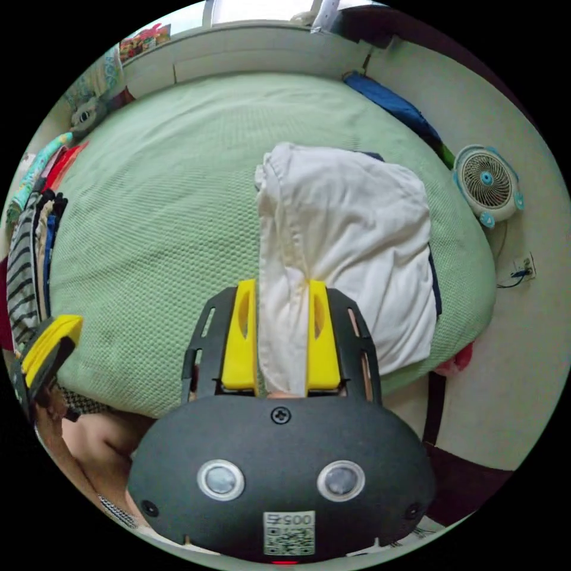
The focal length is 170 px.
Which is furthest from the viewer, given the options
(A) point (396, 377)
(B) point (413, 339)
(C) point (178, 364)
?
(A) point (396, 377)

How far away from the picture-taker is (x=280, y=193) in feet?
0.503

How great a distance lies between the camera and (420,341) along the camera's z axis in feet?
0.610

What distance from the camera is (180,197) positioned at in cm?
20.3

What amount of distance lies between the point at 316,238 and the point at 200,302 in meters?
0.145

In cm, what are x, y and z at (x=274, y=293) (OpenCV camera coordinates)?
(-1.3, 0.5, 16.4)

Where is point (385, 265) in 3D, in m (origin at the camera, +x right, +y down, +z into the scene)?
(0.113, -0.027, 0.172)

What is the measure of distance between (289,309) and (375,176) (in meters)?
0.213

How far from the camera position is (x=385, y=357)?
6.72 inches

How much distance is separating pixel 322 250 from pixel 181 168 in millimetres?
292

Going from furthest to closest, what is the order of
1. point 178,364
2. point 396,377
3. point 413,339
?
1. point 396,377
2. point 413,339
3. point 178,364

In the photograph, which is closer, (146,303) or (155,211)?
(146,303)

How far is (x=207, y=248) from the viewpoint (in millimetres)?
189

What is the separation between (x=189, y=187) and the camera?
207 mm

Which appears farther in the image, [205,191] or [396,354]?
[205,191]

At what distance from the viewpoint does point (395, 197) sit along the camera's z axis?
0.604ft

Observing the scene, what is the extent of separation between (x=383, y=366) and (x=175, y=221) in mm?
339

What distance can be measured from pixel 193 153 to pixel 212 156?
50mm

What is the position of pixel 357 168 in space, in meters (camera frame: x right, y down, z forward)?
(0.093, -0.159, 0.176)

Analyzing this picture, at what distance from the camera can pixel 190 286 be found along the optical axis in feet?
0.583

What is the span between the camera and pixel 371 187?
0.580ft

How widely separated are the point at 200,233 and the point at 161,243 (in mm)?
63

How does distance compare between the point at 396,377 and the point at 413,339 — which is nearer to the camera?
the point at 413,339
